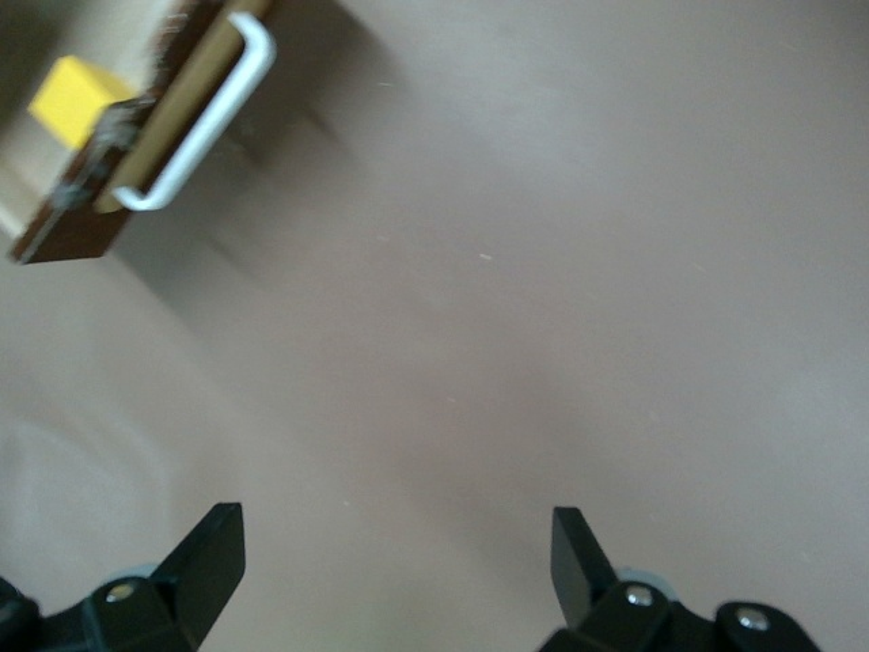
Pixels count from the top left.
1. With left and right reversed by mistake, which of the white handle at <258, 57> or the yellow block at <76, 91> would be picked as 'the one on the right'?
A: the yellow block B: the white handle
A: the yellow block
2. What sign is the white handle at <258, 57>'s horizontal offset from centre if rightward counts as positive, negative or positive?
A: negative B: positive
A: negative
